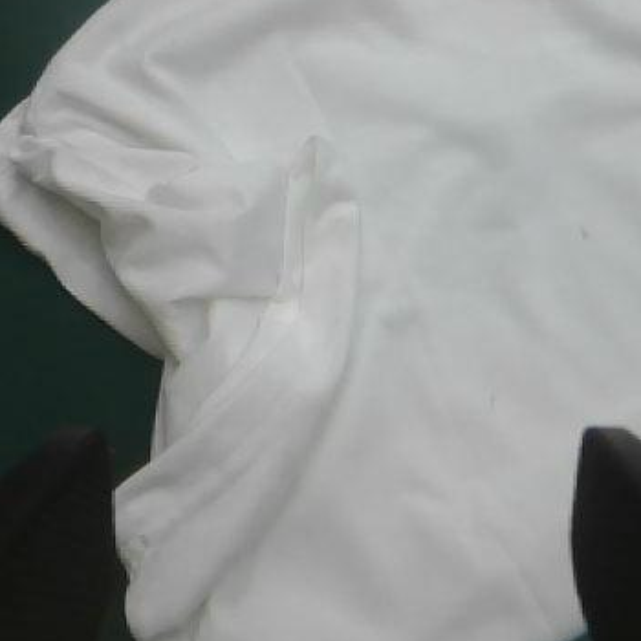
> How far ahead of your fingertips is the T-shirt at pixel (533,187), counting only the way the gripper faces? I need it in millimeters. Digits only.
205
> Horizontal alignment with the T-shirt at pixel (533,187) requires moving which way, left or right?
right
